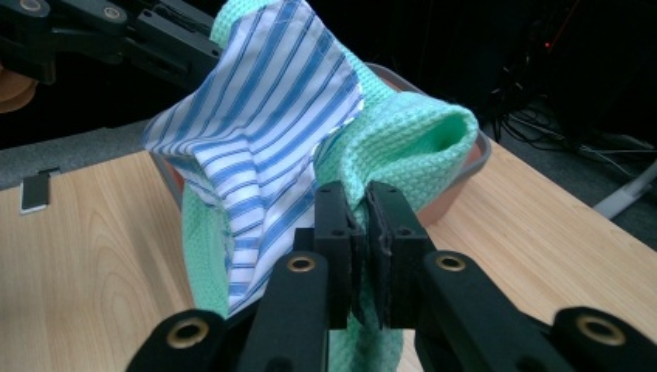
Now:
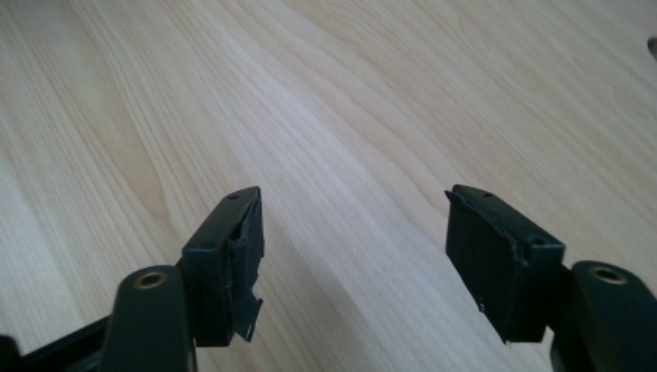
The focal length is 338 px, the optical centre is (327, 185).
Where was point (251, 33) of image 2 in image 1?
out of view
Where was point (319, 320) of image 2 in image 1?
out of view
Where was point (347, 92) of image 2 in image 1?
out of view
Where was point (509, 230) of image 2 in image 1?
on the gripper
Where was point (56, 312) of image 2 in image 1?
out of view
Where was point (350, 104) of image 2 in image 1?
out of view
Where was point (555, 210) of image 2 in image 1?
out of view
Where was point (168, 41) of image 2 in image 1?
out of view
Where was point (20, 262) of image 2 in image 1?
out of view
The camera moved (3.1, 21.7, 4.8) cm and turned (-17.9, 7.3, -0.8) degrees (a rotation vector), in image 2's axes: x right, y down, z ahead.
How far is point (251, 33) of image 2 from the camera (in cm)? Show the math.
Match in image 1: out of view, so can't triangulate
Depth by eye ≈ 19.4 cm
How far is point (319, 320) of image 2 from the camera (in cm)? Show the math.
Match in image 1: out of view, so can't triangulate
Depth by eye ≈ 13.3 cm
